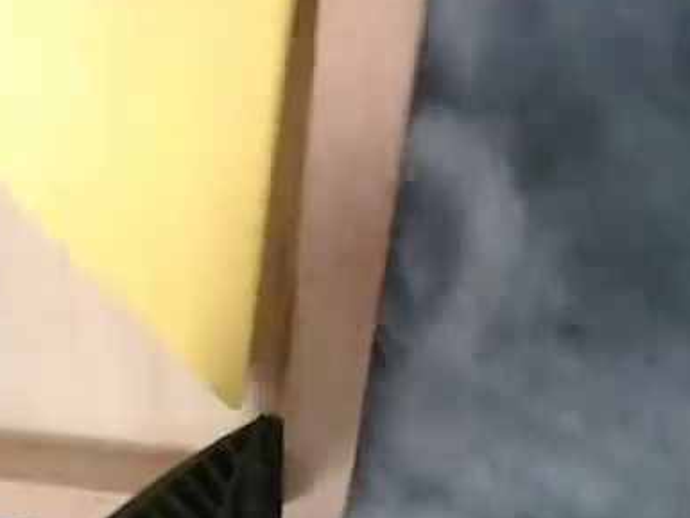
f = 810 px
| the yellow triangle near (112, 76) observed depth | 9.2 cm |
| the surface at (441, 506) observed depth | 12.4 cm |
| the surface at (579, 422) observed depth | 11.3 cm |
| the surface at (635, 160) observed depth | 9.1 cm |
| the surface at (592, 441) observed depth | 11.5 cm |
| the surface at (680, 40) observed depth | 8.4 cm |
